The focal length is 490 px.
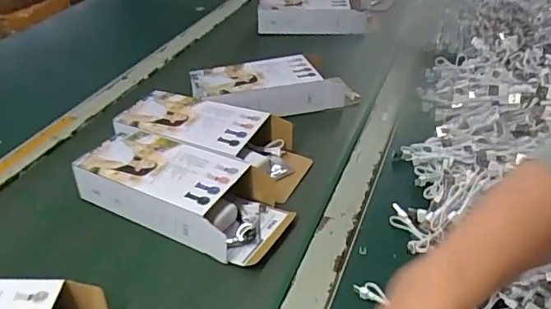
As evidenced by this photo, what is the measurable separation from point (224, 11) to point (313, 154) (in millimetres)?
552

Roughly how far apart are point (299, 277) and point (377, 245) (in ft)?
0.30

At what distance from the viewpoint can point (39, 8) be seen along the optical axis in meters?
2.22

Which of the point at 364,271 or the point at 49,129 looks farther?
the point at 49,129

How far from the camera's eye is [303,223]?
0.55 meters

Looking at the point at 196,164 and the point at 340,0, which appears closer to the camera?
the point at 196,164

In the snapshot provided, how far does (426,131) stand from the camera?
2.146 feet

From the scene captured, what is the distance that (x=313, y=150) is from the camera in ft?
2.19

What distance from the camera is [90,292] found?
0.44 meters

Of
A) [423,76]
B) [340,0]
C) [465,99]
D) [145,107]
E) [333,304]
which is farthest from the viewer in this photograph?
[340,0]

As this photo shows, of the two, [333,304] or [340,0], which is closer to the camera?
[333,304]

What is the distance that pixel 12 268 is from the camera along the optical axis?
1.674 feet

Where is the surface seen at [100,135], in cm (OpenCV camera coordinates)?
(-25.3, -2.8, 71.4)

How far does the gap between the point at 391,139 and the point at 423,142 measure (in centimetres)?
4.2

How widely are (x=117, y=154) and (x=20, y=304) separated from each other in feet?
0.71

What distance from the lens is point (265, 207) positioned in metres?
0.57

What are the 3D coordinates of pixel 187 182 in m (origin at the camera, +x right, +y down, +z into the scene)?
(-0.098, 0.032, 0.549)

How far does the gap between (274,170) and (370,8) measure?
60.8 centimetres

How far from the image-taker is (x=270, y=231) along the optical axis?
54.1 centimetres

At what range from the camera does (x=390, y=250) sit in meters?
0.51

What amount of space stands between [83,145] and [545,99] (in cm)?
58.4

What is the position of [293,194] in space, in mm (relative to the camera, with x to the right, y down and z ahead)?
(21, 48, 597)

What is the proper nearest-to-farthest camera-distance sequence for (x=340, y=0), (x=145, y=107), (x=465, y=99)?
(x=465, y=99) < (x=145, y=107) < (x=340, y=0)
